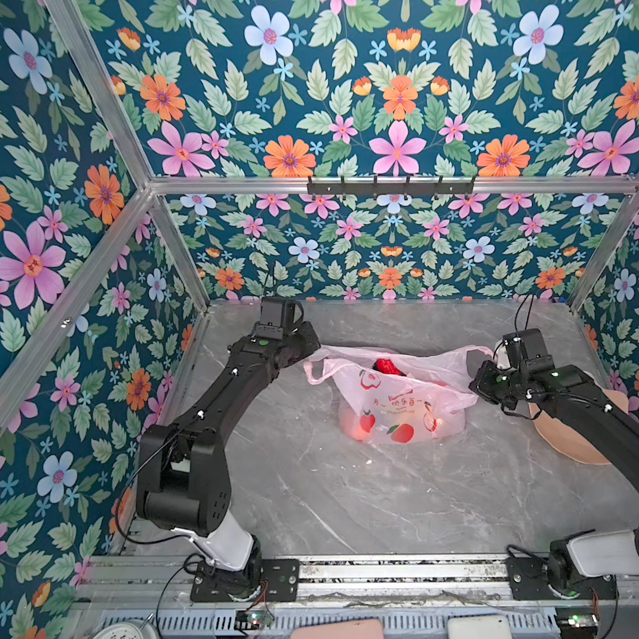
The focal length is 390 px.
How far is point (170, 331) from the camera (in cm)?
109.9
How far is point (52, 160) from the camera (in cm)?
69.4
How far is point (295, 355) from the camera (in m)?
0.811
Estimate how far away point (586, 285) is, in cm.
119.2
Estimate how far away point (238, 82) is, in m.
0.787
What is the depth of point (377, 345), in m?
1.136
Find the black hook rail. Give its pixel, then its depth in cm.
(375, 188), 93.9 cm
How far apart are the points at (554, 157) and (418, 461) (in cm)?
78.0
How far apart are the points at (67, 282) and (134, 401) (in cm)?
33.8
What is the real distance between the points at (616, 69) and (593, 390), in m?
0.659
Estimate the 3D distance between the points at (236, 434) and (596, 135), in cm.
108.9
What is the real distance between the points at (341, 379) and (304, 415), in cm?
22.0
